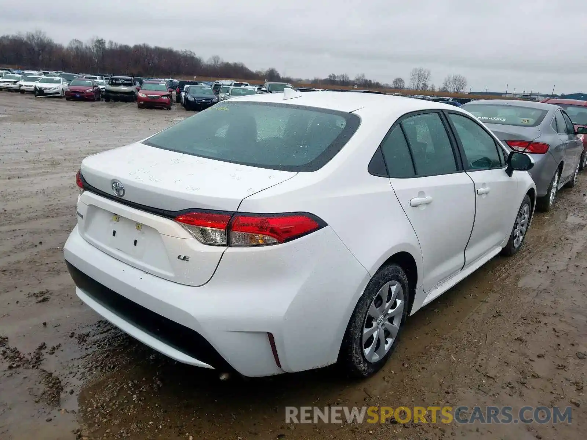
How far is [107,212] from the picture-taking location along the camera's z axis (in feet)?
8.27

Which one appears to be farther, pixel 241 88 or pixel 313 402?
pixel 241 88

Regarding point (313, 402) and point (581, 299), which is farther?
point (581, 299)

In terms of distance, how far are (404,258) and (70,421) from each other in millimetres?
2056

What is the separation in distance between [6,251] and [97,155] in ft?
7.19

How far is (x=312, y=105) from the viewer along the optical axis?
3.10 meters

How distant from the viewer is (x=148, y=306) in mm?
2246

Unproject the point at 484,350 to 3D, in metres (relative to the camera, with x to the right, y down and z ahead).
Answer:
(1.34, 0.91, 3.21)

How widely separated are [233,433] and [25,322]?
1838 millimetres

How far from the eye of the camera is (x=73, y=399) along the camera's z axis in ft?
8.26

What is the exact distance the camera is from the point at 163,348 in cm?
226

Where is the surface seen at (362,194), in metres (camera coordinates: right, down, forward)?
(0.37, -0.14, 2.49)

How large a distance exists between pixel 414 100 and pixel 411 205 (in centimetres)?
100

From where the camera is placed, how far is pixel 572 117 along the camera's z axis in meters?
11.2

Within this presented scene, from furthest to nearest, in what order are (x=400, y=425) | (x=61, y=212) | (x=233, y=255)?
(x=61, y=212) → (x=400, y=425) → (x=233, y=255)

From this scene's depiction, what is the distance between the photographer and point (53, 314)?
3355mm

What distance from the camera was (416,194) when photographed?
9.44 ft

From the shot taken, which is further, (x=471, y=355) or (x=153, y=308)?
(x=471, y=355)

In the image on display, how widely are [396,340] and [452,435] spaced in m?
0.68

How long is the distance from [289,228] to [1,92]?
40367 mm

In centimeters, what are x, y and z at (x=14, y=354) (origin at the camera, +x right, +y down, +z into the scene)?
(-174, 84, 286)

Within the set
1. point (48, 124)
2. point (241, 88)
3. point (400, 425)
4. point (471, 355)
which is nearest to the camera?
point (400, 425)

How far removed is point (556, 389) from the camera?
9.30 feet
